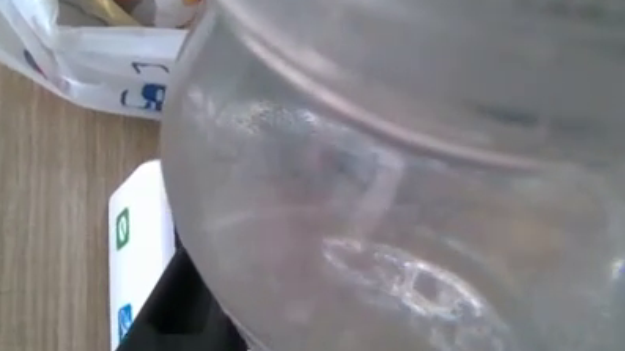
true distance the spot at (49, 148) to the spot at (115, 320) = 9.8cm.
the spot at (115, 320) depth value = 24.1cm.
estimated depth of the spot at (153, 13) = 30.9cm.
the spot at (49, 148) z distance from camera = 27.2cm.
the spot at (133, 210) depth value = 24.1cm.
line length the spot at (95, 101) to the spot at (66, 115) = 2.3cm.
